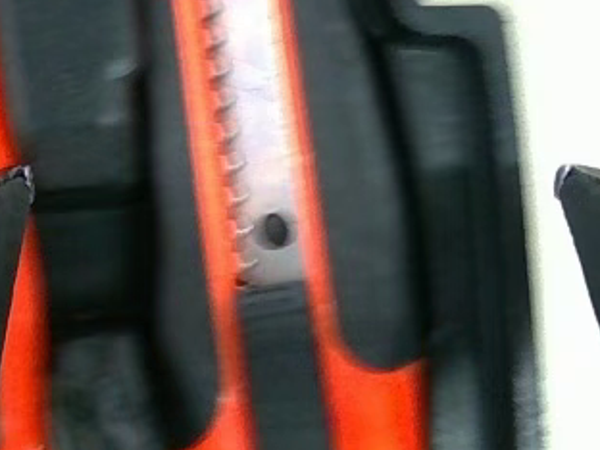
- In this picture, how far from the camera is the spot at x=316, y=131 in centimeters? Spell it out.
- Eleven centimetres
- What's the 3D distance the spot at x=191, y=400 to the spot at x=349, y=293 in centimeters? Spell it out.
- Three centimetres
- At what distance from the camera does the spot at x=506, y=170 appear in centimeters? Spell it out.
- Eleven centimetres
